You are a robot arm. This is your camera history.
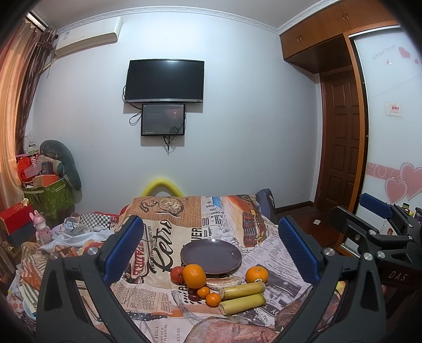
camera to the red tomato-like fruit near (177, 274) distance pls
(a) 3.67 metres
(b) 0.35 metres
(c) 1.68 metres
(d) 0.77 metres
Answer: b
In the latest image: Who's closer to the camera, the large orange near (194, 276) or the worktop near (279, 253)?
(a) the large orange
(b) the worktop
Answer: a
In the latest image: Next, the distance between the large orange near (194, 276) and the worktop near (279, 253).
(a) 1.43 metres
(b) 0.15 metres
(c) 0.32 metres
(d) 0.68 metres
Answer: c
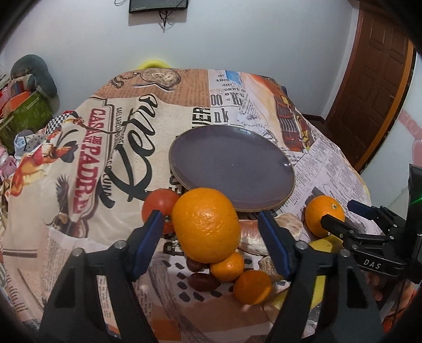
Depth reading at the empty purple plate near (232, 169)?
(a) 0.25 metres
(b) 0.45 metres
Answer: a
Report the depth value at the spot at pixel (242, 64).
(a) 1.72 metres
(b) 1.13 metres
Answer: b
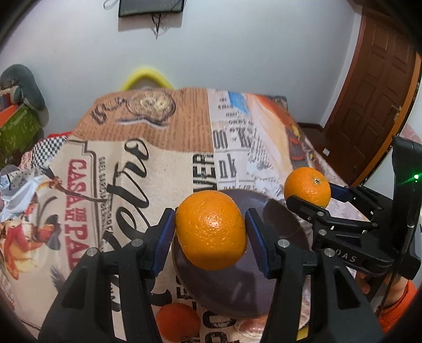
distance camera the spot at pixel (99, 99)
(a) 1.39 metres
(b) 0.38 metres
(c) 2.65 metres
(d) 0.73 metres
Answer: b
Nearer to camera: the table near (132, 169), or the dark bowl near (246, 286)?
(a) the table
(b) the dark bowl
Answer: b
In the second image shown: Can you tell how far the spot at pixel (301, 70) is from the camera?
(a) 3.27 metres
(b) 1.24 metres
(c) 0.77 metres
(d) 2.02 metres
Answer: b
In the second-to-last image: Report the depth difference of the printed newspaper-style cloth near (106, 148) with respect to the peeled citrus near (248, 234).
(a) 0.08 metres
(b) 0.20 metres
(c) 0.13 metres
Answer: a
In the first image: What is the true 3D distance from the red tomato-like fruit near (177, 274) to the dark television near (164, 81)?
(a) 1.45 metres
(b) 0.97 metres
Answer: a
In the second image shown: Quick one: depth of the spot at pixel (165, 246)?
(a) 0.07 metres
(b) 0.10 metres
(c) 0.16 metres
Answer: c
